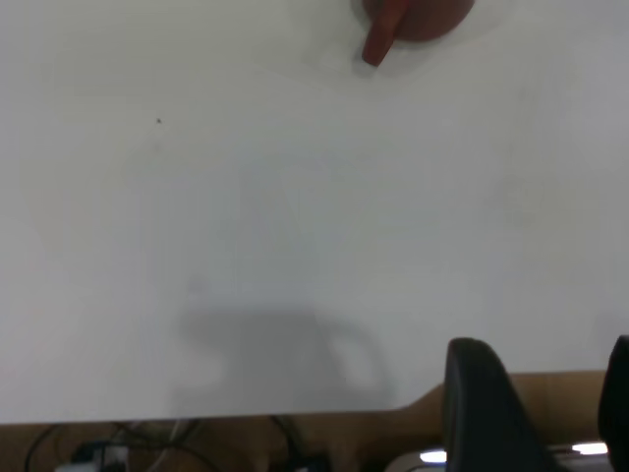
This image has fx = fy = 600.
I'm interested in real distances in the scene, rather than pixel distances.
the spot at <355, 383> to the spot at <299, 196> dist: 0.15 m
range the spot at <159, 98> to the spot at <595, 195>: 0.36 m
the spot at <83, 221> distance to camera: 0.48 m
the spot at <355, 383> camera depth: 0.46 m
